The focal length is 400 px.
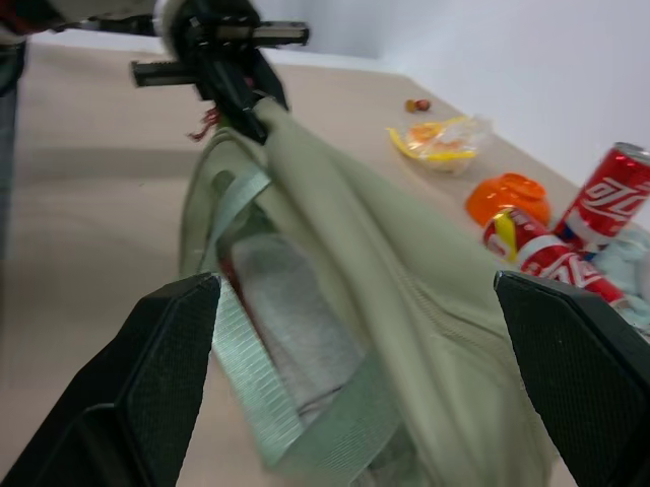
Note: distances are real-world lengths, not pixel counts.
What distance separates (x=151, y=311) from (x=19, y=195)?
14.10 inches

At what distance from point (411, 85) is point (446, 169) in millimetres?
407

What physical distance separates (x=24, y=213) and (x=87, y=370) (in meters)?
0.341

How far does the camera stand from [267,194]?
21.8 cm

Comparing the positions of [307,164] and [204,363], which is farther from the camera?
[307,164]

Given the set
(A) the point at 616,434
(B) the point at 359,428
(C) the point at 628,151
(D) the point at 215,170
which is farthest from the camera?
(C) the point at 628,151

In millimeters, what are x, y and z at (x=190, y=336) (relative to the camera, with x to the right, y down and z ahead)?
(-25, 18, 79)

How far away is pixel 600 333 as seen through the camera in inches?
2.61

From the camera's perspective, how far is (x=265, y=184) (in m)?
0.217

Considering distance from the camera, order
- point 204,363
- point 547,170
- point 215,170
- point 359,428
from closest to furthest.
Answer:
point 204,363
point 359,428
point 215,170
point 547,170

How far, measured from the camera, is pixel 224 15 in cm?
24.7

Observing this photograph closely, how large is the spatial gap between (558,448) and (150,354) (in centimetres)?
7.7

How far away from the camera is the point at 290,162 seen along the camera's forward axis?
0.205 meters

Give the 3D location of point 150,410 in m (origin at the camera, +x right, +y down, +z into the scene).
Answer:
(-0.026, 0.026, 0.062)

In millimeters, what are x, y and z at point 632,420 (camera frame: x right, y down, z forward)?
(47, 27, 60)

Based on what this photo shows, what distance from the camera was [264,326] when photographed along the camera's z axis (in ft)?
0.808

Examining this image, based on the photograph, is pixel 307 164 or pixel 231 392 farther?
pixel 231 392

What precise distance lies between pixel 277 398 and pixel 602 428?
0.170m

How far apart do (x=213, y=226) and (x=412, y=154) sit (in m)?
0.383

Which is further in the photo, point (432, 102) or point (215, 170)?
point (432, 102)

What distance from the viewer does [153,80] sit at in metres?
0.267

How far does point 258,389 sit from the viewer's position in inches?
8.49

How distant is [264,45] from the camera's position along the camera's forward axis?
273 millimetres
